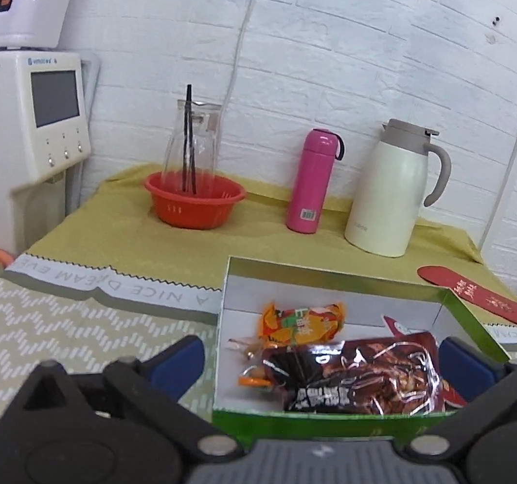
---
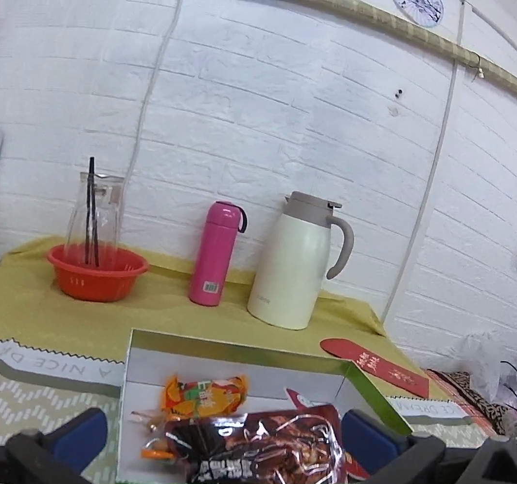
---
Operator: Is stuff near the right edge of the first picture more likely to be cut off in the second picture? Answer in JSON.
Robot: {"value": "no"}
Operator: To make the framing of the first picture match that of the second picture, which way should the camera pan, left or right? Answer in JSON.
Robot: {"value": "right"}
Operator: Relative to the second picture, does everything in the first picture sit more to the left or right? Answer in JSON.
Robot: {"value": "right"}
